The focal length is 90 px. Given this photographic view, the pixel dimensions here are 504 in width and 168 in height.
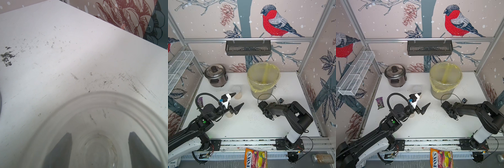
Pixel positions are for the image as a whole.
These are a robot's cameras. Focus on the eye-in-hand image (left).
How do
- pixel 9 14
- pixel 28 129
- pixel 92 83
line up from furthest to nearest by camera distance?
pixel 9 14
pixel 92 83
pixel 28 129

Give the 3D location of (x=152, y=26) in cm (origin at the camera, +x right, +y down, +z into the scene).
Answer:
(21.4, -17.0, 26.1)

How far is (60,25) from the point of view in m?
0.311

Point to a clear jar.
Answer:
[112, 110]

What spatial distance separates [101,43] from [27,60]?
17.9cm

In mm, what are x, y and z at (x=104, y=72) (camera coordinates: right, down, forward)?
(45, -22, 196)

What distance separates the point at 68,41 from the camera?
26.3 cm

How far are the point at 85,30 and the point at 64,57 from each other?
11.8cm

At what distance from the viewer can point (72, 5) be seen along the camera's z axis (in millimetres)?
479

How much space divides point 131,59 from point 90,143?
0.187 metres

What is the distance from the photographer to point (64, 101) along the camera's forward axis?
6.75 inches

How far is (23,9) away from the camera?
382 mm

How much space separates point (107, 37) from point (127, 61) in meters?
0.098

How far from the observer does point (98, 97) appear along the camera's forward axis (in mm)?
168

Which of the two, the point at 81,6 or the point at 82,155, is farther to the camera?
the point at 81,6

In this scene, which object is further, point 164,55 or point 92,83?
point 164,55

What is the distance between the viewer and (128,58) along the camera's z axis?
21.2cm

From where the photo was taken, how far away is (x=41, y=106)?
17.1 cm
